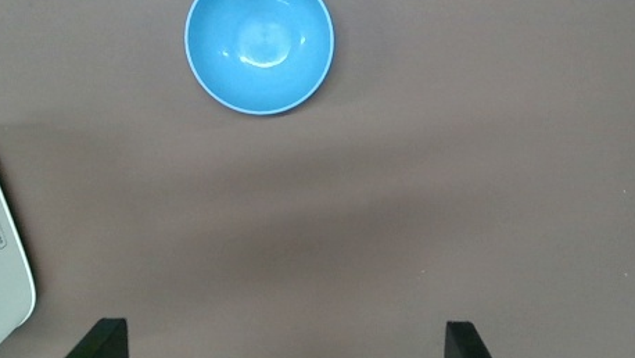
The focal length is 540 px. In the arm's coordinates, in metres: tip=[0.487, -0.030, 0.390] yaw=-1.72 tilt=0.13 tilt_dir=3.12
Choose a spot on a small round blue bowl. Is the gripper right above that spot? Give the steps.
Small round blue bowl: at (258, 36)
Going straight down, the gripper lands at: (306, 106)
Error right in the picture ≈ -0.044 m
Error up in the picture ≈ 0.072 m
Picture right, in the arm's axes = (cos(yaw), sin(yaw)) = (cos(-1.72), sin(-1.72)) = (-0.149, -0.989)
Picture up, in the arm's axes = (-sin(yaw), cos(yaw)) = (0.989, -0.149)
Move = error right × picture right + error up × picture up = -0.044 × (-0.149, -0.989) + 0.072 × (0.989, -0.149) = (0.078, 0.033) m
Goal = tip + move = (0.487, -0.030) + (0.078, 0.033) = (0.565, 0.003) m
Distance to move = √(0.078² + 0.033²) = 0.085 m
Lined up (within 0.02 m)? 0.085 ≥ 0.02, so no
